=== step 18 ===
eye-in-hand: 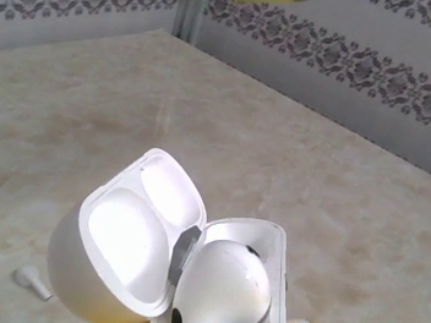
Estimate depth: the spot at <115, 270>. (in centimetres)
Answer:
7.3
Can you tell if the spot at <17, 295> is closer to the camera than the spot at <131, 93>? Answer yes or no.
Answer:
yes
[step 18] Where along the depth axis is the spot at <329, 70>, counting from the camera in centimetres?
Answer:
81.9
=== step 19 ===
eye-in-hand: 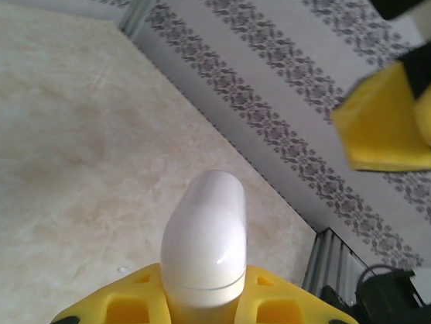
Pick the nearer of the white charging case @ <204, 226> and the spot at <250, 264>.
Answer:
white charging case @ <204, 226>
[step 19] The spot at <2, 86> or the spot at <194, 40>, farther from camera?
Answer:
spot at <194, 40>
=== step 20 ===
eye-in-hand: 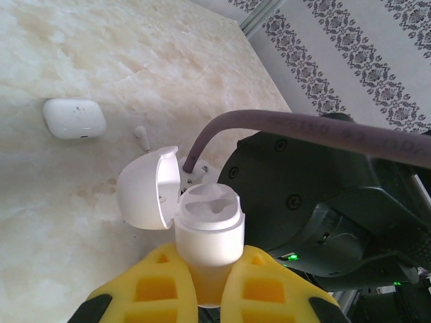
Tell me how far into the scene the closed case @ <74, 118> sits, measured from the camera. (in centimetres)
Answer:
27.5
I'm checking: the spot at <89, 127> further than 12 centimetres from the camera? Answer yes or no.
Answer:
yes
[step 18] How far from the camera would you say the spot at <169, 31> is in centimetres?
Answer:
95.0
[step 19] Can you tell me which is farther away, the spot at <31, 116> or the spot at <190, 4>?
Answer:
spot at <190, 4>
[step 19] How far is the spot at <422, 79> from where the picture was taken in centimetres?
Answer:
16.4
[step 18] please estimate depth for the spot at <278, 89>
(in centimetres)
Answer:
88.6
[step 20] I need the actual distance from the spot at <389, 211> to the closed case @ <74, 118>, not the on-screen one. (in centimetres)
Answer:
27.5
